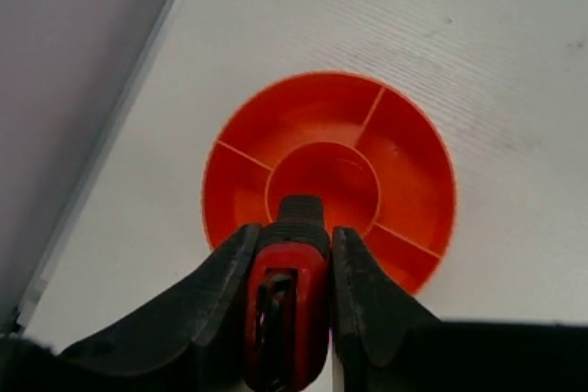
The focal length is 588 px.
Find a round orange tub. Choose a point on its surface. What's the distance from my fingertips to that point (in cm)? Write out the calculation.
Where the fingertips would meet: at (294, 238), depth ~ 14.9 cm
Round orange tub: at (419, 141), depth ~ 36.7 cm
Ahead = object depth - fingertip depth = 36.7 - 14.9 = 21.8 cm
Right of the fingertips ~ 7.1 cm
Down from the fingertips ~ -3.6 cm
Total distance = sqrt(ahead**2 + right**2 + down**2) = sqrt(21.8**2 + 7.1**2 + (-3.6)**2) = 23.2 cm
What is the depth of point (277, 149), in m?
0.403
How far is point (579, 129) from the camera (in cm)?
41.6
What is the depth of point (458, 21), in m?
0.432
